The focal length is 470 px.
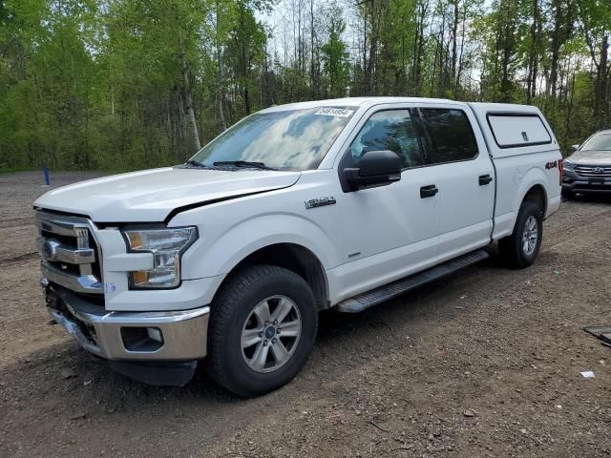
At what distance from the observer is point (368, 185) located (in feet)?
11.3

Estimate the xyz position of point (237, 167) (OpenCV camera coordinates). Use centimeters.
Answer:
(-53, -48, 363)

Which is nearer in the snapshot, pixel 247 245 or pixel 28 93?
pixel 247 245

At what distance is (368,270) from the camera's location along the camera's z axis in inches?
143

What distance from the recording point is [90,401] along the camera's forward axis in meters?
3.04

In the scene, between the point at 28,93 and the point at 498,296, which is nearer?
the point at 498,296

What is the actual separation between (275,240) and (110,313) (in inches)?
41.2

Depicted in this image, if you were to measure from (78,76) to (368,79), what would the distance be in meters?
18.3

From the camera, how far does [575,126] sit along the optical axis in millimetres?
25562

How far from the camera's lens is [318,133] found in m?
3.66

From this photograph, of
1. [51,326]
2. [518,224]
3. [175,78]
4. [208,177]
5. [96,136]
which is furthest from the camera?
[96,136]

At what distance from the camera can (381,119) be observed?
391 centimetres

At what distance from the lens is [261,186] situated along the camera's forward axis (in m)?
3.03

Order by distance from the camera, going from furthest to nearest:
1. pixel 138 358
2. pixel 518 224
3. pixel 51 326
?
1. pixel 518 224
2. pixel 51 326
3. pixel 138 358

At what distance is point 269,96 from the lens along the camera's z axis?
31.6 meters

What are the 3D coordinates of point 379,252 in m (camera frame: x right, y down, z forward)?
(0.59, 0.19, 3.71)

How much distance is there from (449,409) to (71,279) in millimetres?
2416

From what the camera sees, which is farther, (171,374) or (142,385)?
(142,385)

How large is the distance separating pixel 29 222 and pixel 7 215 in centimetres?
151

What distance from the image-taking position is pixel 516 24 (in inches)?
984

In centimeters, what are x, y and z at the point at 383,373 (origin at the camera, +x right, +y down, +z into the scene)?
(55, 102, 329)

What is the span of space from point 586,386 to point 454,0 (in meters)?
30.2

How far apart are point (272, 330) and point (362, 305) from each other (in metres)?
0.82
